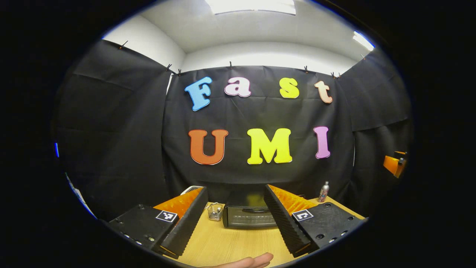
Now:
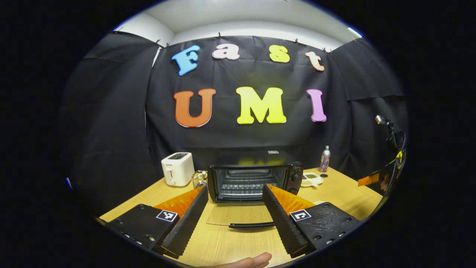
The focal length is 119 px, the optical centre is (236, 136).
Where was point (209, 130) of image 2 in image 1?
[222, 168]
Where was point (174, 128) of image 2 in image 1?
[189, 163]
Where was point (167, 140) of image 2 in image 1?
[182, 173]
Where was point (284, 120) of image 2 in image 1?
[290, 160]
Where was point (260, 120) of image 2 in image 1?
[268, 161]
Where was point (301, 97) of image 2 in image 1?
[307, 136]
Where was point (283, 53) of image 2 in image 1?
[293, 87]
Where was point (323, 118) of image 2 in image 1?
[327, 154]
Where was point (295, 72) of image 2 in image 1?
[304, 109]
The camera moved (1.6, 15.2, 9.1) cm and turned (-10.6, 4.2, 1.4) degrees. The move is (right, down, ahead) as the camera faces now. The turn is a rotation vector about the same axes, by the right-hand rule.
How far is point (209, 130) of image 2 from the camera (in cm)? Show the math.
In image 1: (222, 168)
Lens distortion: too large to triangulate
Depth by eye ~ 75.9 cm
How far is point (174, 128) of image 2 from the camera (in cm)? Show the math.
In image 1: (189, 163)
Lens distortion: too large to triangulate
Depth by eye ~ 75.1 cm
